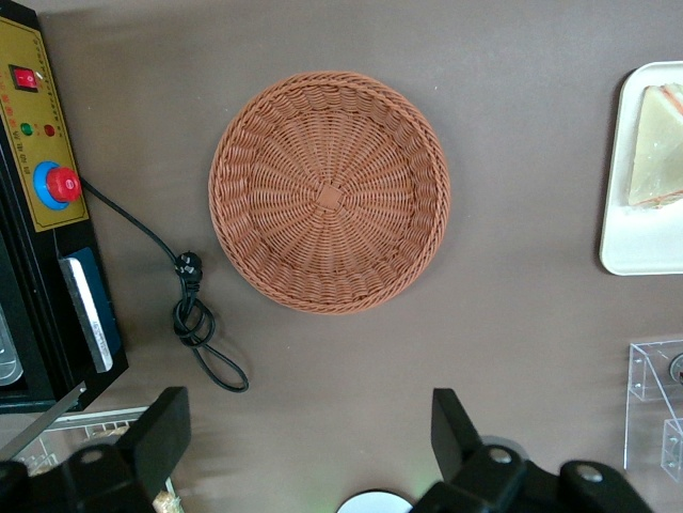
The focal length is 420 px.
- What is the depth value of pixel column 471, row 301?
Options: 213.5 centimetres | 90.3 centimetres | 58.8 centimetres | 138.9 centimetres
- 58.8 centimetres
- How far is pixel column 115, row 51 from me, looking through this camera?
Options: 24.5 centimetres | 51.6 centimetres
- 51.6 centimetres
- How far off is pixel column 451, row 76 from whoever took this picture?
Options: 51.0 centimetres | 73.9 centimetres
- 51.0 centimetres
